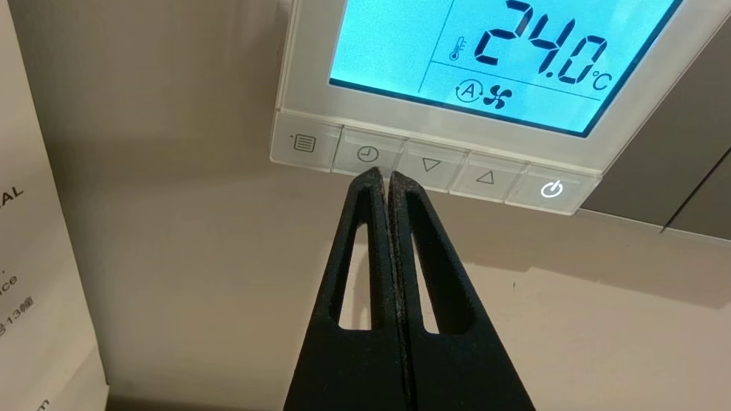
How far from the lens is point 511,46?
0.348 ft

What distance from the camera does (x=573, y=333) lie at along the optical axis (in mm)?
217

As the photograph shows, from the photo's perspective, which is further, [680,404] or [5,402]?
[680,404]

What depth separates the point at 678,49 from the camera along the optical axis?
106 mm

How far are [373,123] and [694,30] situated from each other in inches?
2.81

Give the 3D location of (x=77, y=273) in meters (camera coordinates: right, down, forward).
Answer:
(-0.102, 0.024, 0.165)

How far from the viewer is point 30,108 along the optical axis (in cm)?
11.7

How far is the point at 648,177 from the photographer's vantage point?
0.444 feet

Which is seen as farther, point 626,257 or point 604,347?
point 604,347

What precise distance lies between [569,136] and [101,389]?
0.753 feet

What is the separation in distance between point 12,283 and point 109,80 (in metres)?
0.066

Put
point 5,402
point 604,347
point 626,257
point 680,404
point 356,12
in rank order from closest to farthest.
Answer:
point 356,12
point 5,402
point 626,257
point 604,347
point 680,404

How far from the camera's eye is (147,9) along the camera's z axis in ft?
0.368

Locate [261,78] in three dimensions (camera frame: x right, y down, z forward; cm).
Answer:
(-2.8, -3.4, 12.6)

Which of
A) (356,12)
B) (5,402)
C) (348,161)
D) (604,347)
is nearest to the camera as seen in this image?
(356,12)

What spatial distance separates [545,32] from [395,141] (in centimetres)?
4.1

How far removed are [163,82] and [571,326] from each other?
0.618 feet

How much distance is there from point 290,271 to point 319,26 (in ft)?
0.341

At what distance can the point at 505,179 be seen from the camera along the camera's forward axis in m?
0.130

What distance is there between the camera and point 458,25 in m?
0.102

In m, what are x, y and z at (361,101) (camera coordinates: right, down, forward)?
(-0.001, -0.025, 0.113)

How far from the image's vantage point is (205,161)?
5.68 inches
